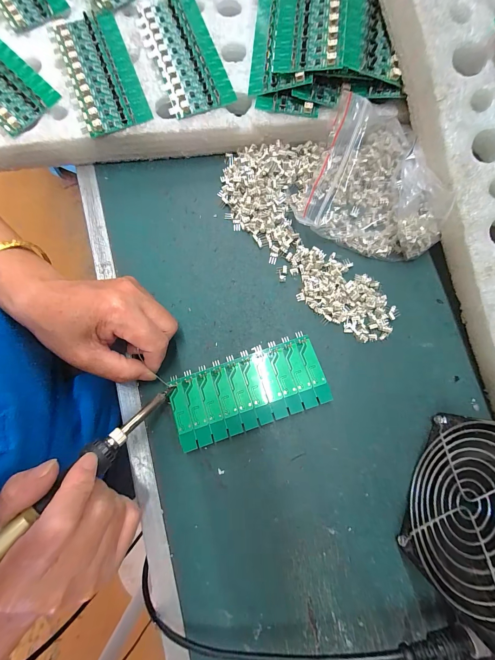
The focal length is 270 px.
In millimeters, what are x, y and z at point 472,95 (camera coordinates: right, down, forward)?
(180, -188, 219)

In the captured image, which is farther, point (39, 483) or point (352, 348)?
point (352, 348)

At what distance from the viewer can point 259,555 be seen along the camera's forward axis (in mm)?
234

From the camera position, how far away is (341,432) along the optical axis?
250 millimetres

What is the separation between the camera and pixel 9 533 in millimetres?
161

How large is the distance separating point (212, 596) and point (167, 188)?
15.18 inches

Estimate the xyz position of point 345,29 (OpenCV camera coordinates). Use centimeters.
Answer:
(9.0, -27.5, 25.0)

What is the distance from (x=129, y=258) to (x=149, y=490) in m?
0.221

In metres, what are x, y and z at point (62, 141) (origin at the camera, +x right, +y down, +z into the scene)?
(-0.180, -0.184, 0.266)

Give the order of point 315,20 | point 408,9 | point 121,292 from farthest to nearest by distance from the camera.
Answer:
point 315,20
point 408,9
point 121,292

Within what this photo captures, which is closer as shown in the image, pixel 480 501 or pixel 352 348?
pixel 480 501

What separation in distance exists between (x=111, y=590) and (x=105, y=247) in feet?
3.833

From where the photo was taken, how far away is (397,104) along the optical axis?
0.265 metres

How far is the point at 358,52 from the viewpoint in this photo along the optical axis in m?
0.248

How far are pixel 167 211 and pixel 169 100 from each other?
10.4 centimetres

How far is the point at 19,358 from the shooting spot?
22.6cm

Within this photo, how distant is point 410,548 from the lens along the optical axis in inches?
8.70

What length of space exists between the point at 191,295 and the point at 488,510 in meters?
0.273

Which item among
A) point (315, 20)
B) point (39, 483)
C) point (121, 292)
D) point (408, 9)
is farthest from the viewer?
point (315, 20)

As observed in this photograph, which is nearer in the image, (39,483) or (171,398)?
(39,483)

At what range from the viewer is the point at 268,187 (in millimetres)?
278

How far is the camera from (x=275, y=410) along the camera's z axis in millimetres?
242

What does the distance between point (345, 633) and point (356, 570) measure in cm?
4.5
